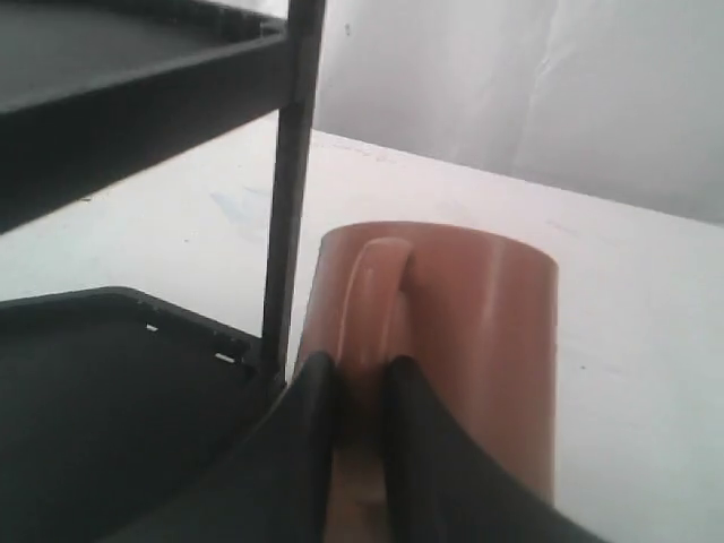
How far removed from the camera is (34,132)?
101 millimetres

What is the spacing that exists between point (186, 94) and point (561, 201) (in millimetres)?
487

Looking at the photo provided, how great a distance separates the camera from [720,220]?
635 millimetres

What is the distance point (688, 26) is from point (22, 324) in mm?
632

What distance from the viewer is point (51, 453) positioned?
0.251 metres

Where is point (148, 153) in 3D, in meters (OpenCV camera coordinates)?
(-0.049, -0.022, 0.131)

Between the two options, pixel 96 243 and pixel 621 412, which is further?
pixel 96 243

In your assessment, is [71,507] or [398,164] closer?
[71,507]

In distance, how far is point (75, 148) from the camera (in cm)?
11.1

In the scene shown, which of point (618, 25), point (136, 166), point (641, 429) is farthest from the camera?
point (618, 25)

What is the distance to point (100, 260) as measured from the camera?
0.382 m

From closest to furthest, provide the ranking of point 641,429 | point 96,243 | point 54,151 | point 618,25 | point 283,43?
point 54,151 → point 283,43 → point 641,429 → point 96,243 → point 618,25

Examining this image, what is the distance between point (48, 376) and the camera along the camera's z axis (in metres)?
0.289

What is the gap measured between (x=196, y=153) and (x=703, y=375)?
1.529ft

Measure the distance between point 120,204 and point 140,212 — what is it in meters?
0.021

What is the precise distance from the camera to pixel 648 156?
0.631 meters

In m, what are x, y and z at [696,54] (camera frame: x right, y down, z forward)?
(0.341, -0.197, 0.572)

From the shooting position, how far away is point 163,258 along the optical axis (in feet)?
1.292

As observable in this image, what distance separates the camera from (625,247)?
1.602ft

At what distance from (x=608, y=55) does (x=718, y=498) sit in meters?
0.472

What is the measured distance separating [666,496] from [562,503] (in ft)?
0.177

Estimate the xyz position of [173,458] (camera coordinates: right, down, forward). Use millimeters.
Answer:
(-84, 95, 253)
